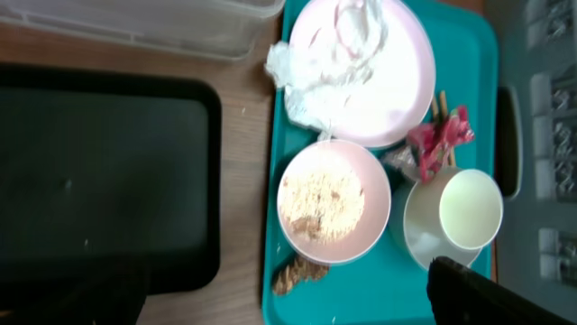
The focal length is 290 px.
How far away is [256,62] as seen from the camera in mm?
316

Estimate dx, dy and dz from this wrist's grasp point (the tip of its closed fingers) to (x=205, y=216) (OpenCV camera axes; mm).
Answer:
(-83, 19, 198)

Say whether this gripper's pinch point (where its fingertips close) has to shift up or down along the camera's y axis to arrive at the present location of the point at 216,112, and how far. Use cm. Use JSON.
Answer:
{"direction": "up", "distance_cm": 8.2}

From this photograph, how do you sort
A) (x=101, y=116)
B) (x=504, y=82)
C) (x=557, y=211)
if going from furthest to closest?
(x=504, y=82)
(x=557, y=211)
(x=101, y=116)

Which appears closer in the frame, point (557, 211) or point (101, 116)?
point (101, 116)

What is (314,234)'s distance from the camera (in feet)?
1.012

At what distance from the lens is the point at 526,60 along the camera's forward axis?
36.8 cm

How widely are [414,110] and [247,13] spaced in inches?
9.27

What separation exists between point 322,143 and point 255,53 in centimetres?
12.3

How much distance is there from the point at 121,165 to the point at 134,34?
0.125 meters

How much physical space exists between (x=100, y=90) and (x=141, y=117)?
41 mm

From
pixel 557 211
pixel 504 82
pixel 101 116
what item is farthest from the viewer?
pixel 504 82

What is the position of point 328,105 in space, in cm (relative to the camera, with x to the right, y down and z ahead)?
(4.1, -6.1, 30.8)

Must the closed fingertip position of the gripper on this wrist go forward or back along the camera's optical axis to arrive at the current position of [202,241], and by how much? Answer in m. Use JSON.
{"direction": "forward", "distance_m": 0.196}

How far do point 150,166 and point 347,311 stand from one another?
268mm

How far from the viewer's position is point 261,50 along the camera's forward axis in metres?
0.318

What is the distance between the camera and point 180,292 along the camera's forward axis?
261 mm

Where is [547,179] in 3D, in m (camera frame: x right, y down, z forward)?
(0.312, 0.019, 0.349)

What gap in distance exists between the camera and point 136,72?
281 millimetres

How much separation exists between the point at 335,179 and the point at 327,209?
34mm

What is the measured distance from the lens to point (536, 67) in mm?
359

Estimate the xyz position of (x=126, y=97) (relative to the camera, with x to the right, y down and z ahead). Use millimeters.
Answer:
(-154, -62, 276)

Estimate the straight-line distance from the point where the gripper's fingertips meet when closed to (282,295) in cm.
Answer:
24.3

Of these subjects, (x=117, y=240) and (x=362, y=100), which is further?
(x=362, y=100)

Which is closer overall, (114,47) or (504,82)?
(114,47)

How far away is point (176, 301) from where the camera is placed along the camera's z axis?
28.6 cm

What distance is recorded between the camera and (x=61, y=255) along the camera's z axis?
25.8 centimetres
